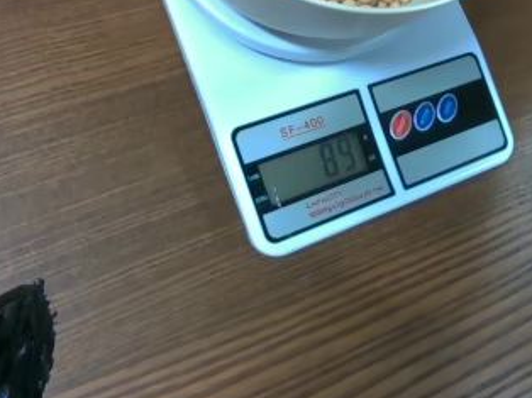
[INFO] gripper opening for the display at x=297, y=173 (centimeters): 2
